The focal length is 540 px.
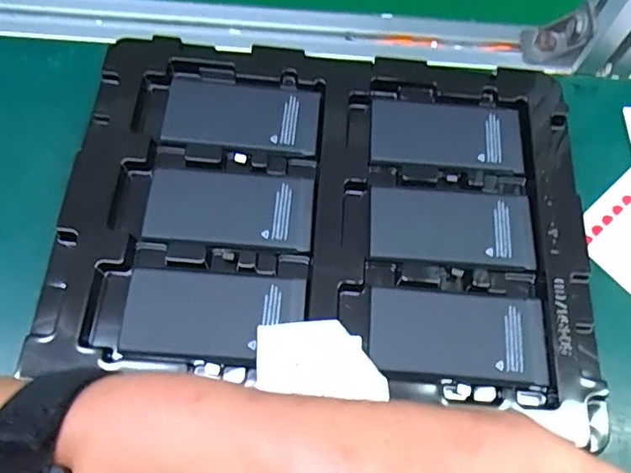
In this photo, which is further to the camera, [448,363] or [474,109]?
[474,109]

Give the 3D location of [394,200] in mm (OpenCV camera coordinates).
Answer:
(44, -20, 299)

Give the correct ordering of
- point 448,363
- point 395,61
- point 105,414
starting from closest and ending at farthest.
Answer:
point 105,414 < point 448,363 < point 395,61

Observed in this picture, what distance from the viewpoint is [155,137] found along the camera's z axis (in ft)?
1.003

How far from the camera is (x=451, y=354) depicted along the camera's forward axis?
26.7cm

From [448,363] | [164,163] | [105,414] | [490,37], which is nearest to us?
[105,414]

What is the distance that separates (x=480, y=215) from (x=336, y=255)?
0.084m

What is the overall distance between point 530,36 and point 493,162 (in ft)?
0.425

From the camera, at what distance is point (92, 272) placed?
266mm

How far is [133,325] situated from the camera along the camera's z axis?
0.262 metres

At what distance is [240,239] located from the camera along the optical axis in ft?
0.926

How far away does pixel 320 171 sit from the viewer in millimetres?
299

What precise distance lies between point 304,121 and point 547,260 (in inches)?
6.07

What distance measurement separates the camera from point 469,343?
0.882 feet

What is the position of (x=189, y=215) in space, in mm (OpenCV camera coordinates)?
(-67, -11, 285)

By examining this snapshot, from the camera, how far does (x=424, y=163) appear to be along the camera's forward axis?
30.8cm

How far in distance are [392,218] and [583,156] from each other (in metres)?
0.143

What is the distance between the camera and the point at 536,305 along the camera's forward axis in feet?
0.906

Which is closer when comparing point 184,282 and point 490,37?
point 184,282

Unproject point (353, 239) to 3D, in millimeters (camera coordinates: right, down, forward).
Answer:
(20, 2, 288)

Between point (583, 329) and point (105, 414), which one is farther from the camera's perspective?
point (583, 329)

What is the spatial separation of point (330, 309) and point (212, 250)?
2.71 inches

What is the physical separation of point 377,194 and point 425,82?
0.083 meters
